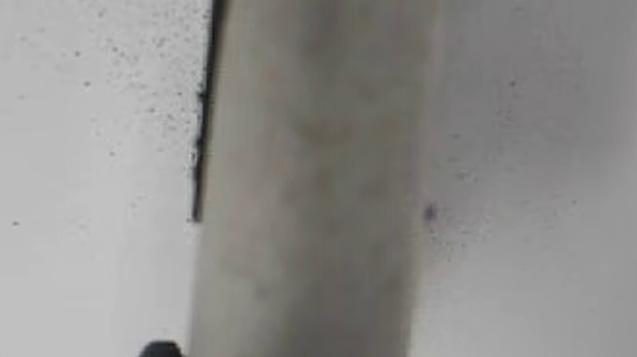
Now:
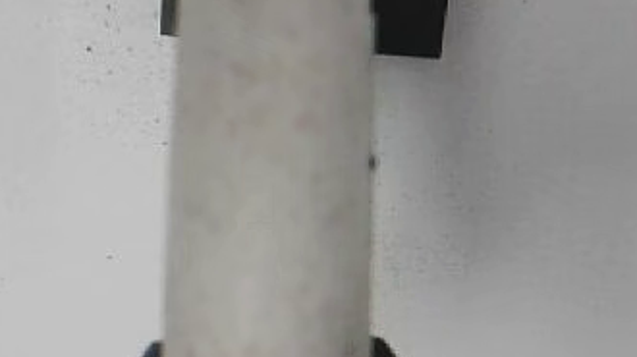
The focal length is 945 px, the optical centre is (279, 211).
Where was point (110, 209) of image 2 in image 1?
[17, 163]
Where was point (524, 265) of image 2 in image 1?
[533, 246]
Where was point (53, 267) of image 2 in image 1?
out of view
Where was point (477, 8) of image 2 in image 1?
out of view
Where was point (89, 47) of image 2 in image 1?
out of view
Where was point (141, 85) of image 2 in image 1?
[56, 6]
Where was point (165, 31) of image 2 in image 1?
out of view
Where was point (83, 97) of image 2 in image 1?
out of view
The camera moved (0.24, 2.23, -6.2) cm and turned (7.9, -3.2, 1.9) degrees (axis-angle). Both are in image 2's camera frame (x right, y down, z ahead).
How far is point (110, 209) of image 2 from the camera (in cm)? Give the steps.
In image 1: (17, 163)
Lens distortion: small
Without the rotation = (17, 163) rotated by (-7.9, 3.2, -1.9) degrees = (73, 301)
Disparity in y = 301 − 209 = 92 px
Pixels from centre = 301 − 211 = 90 px
Depth = (focal length × move down − pixels from centre × move ahead) / disparity = (945 × 2.23 − 90 × (-6.2)) / 92 = (2107.35 − (-558)) / 92 = 2665.35 / 92 = 29.0 cm
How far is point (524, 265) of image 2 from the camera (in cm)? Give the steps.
In image 1: (533, 246)
Lens distortion: small
Without the rotation = (533, 246) rotated by (-7.9, 3.2, -1.9) degrees = (598, 370)
Disparity in y = 370 − 265 = 105 px
Pixels from centre = 370 − 211 = 159 px
Depth = (focal length × move down − pixels from centre × move ahead) / disparity = (945 × 2.23 − 159 × (-6.2)) / 105 = (2107.35 − (-985.8)) / 105 = 3093.15 / 105 = 29.5 cm
